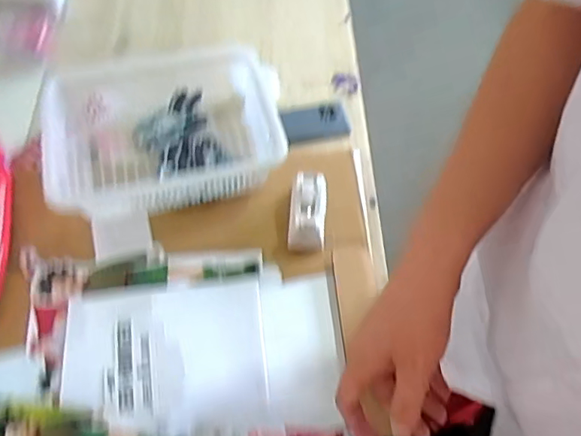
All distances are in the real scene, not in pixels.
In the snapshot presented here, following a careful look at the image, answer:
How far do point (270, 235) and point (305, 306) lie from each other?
6.09 inches

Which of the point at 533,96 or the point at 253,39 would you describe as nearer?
the point at 533,96

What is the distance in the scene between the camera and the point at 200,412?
663mm

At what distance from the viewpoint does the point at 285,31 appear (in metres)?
1.152

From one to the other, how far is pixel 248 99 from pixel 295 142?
0.367 feet

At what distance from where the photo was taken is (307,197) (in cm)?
80.3

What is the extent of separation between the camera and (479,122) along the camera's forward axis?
1.212 ft

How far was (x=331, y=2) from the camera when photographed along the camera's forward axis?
3.807 ft

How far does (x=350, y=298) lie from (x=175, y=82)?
1.595 feet

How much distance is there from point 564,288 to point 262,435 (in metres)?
0.463

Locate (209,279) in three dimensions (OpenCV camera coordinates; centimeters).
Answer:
(-12.2, 9.2, 79.2)

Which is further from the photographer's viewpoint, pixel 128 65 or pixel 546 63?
pixel 128 65

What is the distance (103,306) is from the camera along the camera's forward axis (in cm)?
77.1

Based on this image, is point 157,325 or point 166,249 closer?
point 157,325

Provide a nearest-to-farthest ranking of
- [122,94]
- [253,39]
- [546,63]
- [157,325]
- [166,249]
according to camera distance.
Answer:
[546,63] → [157,325] → [166,249] → [122,94] → [253,39]

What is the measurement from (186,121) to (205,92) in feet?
0.216

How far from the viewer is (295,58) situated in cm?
115.7

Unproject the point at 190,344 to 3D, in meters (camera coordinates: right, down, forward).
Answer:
(-0.138, 0.176, 0.729)

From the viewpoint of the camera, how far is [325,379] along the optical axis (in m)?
0.700

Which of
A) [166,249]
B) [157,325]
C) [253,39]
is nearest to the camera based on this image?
[157,325]

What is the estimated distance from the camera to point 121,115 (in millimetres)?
936

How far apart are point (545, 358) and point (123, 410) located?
53.6cm

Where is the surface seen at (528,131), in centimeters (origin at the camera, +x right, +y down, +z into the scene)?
(16.8, -6.1, 35.8)
